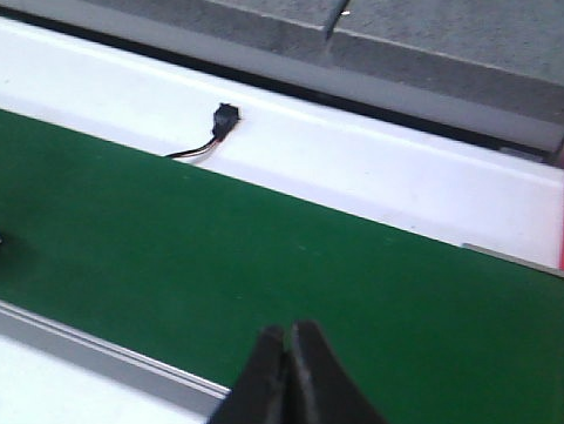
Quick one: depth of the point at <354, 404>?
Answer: Approximately 8.2cm
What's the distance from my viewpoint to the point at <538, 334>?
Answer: Approximately 35.6cm
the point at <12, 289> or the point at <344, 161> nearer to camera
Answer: The point at <12, 289>
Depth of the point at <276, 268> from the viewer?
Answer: Approximately 38.3cm
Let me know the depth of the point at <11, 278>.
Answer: Approximately 37.9cm
